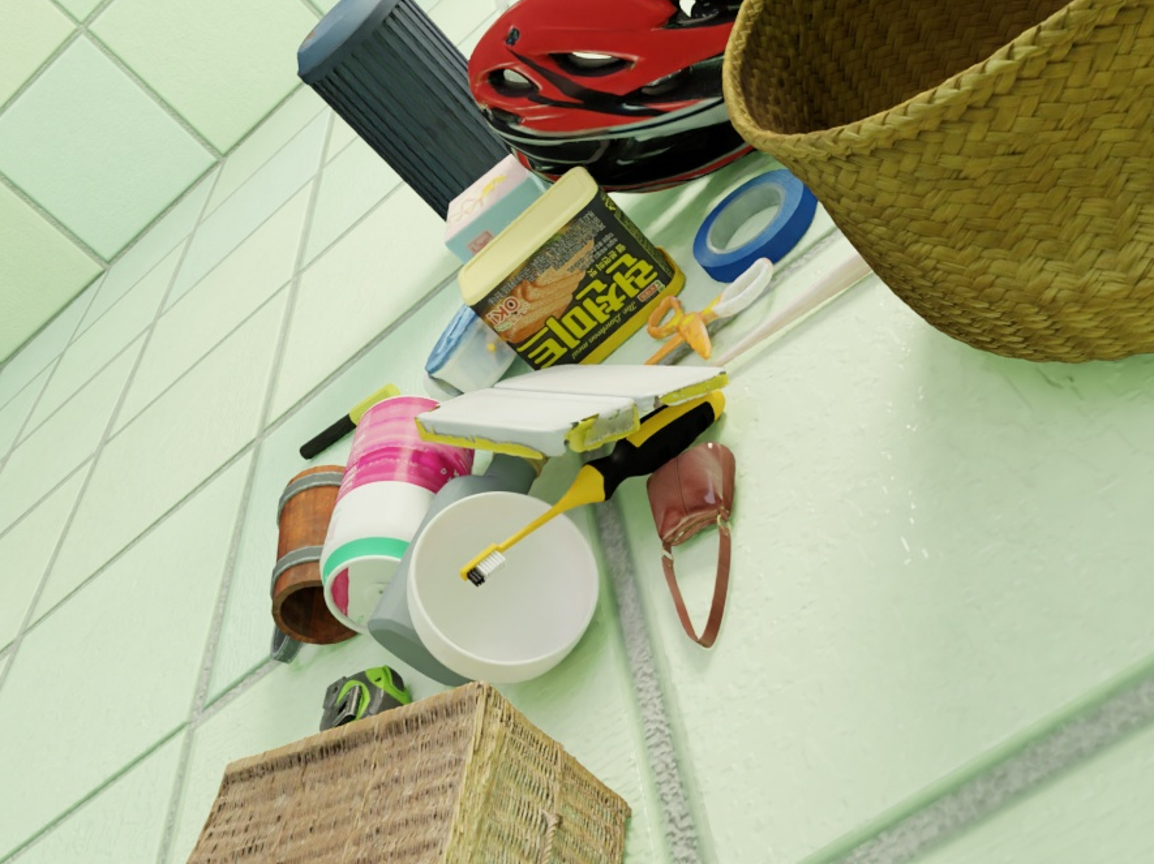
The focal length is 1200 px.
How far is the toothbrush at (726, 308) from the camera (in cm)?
72.8
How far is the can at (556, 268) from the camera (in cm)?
86.4
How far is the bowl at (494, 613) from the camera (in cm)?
66.3
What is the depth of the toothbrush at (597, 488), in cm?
67.3
